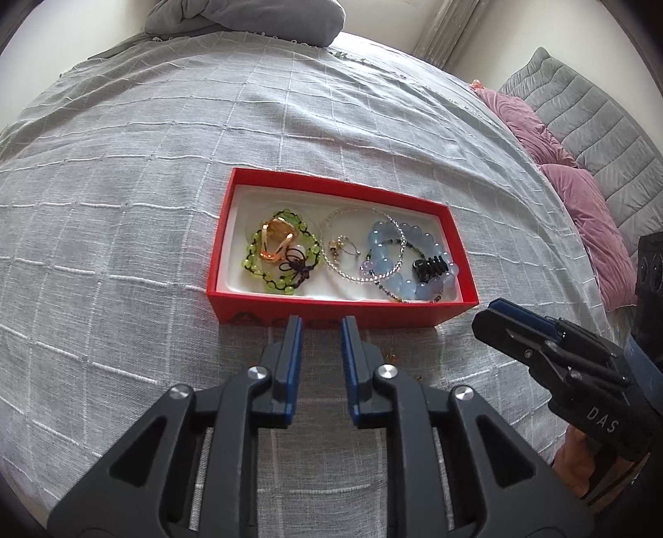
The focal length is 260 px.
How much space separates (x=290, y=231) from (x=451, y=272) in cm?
12.0

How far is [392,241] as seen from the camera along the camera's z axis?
7.06 inches

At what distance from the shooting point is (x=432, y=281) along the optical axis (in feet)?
0.55

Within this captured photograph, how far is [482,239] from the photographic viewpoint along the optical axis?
0.952 feet

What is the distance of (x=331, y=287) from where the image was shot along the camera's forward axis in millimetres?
159

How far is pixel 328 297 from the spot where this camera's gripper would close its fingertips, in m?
0.03

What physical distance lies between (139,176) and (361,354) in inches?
9.99

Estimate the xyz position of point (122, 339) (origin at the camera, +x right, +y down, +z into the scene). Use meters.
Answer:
(-0.139, 0.056, 0.132)

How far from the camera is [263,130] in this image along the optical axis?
27.8 cm

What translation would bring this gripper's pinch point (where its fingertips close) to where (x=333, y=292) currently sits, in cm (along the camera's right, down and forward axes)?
(0.8, -1.5, 2.7)

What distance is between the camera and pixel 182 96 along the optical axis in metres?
0.28

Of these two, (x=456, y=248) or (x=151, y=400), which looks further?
(x=456, y=248)

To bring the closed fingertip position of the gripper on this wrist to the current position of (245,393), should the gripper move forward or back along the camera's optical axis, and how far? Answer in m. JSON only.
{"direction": "back", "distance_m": 0.062}

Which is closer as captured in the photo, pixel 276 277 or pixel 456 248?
pixel 276 277

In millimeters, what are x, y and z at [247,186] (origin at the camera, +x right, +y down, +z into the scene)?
(-51, -52, 169)

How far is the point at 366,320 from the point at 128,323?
16.9cm

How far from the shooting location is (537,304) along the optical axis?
0.27m

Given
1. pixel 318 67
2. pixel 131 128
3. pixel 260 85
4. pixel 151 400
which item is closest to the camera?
pixel 151 400

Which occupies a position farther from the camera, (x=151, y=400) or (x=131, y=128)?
(x=131, y=128)

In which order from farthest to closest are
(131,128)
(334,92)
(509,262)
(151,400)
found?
(334,92), (509,262), (131,128), (151,400)

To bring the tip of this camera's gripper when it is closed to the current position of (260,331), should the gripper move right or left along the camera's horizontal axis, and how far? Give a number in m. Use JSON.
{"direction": "left", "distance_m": 0.042}

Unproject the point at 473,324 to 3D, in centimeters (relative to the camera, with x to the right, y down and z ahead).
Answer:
(8.7, 3.6, 12.3)

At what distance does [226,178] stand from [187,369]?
173 mm

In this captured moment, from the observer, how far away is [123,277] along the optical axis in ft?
0.50

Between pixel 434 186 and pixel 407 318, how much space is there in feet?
0.73

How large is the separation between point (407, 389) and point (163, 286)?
17.1 cm

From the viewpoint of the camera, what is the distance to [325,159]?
273 millimetres
